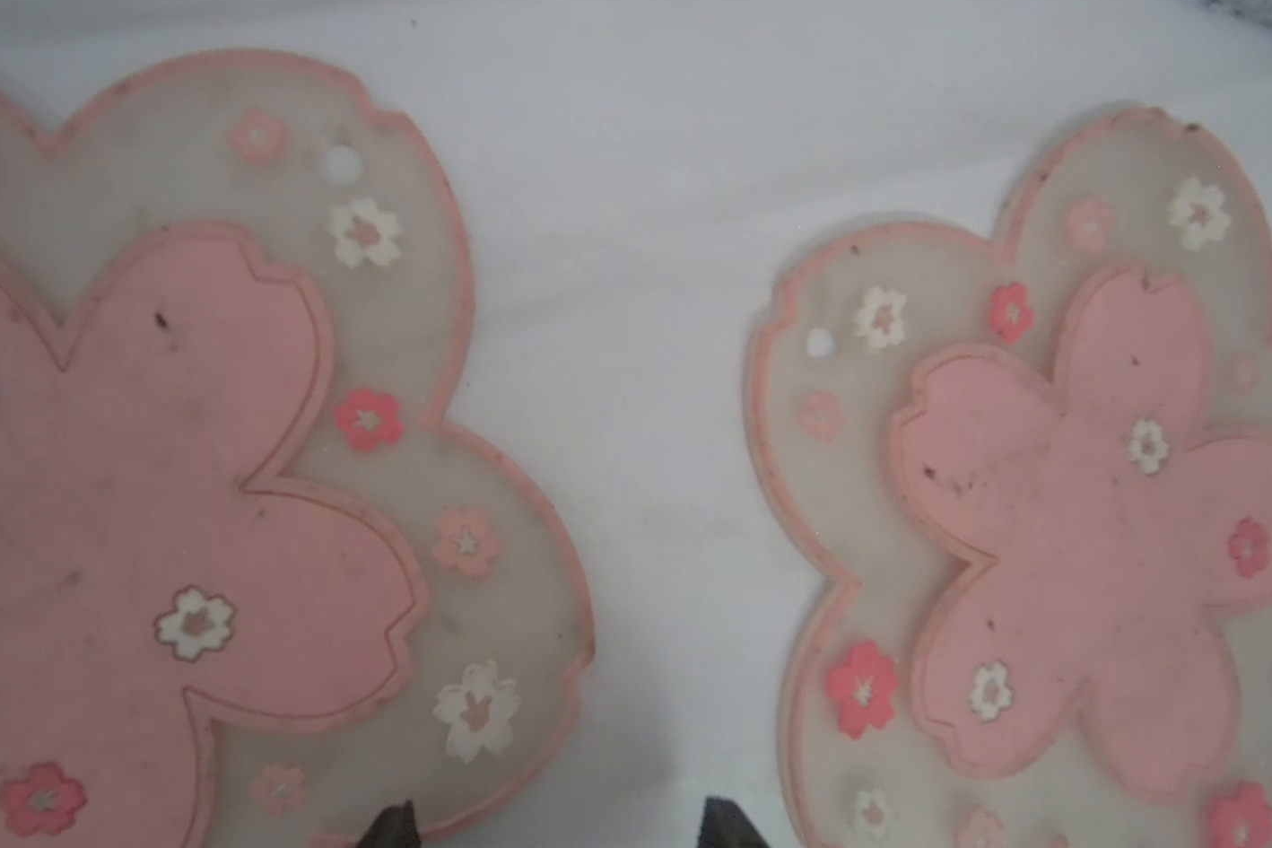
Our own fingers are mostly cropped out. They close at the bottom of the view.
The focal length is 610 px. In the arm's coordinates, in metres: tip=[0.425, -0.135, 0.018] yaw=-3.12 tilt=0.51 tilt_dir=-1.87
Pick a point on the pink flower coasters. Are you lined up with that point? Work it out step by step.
Pink flower coasters: pixel (64, 493)
Going straight down, the gripper lands at: (556, 816)
Error right in the picture ≈ -0.074 m
Error up in the picture ≈ 0.052 m
Picture right, in the arm's axes = (cos(yaw), sin(yaw)) = (cos(-3.12), sin(-3.12)) = (-1.000, -0.022)
Picture up, in the arm's axes = (-sin(yaw), cos(yaw)) = (0.022, -1.000)
Move = error right × picture right + error up × picture up = -0.074 × (-1.000, -0.022) + 0.052 × (0.022, -1.000) = (0.075, -0.050) m
Target = tip + move = (0.425, -0.135) + (0.075, -0.050) = (0.500, -0.185) m
Distance to move = √(0.075² + (-0.050)²) = 0.090 m
Lined up (within 0.02 m)? 0.090 ≥ 0.02, so no
